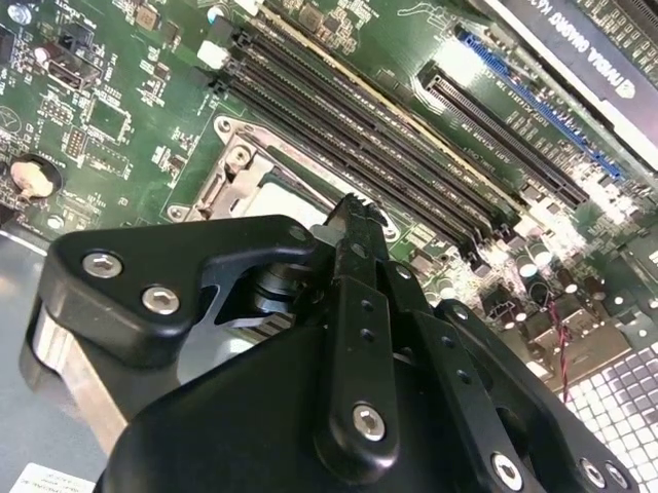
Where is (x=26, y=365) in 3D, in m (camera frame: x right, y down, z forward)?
(-0.058, 0.023, 0.078)

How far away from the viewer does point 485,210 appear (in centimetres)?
18.8

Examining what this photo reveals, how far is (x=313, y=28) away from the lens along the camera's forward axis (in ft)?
0.51

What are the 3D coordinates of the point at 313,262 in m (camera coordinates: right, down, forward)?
(-0.004, 0.005, 0.111)

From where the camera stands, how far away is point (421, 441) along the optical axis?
71 mm

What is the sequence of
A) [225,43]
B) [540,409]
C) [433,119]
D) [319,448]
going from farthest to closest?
[433,119] → [225,43] → [540,409] → [319,448]

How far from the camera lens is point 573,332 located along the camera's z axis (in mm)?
214

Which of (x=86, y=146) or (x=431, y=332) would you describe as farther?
(x=86, y=146)

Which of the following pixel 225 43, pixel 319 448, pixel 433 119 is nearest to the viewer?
pixel 319 448

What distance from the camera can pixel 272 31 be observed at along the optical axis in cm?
15.3

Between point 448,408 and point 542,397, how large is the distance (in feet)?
0.11

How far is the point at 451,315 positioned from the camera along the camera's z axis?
0.11m

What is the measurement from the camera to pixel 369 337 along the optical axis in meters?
0.08

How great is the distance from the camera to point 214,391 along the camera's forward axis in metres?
0.06

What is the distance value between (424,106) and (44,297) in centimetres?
14.9

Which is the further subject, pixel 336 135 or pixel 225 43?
pixel 336 135

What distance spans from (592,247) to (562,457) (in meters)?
0.16

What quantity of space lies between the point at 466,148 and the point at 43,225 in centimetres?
22.1

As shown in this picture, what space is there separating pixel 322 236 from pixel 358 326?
0.157 feet

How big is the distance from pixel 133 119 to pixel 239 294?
0.397 ft

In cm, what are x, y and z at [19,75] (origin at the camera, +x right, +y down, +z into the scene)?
(-13.3, -7.3, 17.4)

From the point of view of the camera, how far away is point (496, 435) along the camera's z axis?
7.0cm

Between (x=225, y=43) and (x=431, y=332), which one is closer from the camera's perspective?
(x=431, y=332)
